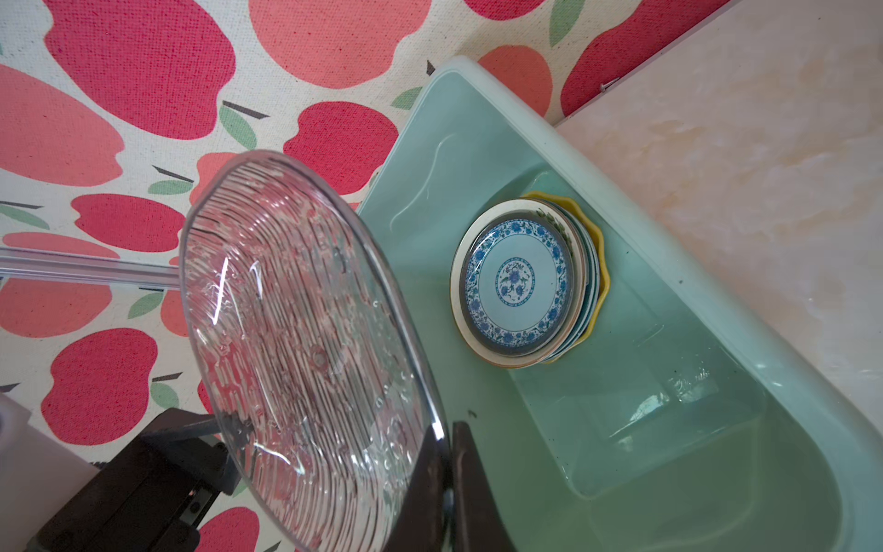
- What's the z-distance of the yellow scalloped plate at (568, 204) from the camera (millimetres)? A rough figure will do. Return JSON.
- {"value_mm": 349}
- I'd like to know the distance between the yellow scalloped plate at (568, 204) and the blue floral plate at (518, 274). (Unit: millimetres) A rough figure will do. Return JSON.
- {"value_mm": 93}
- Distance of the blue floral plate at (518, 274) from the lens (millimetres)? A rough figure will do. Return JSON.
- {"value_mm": 358}
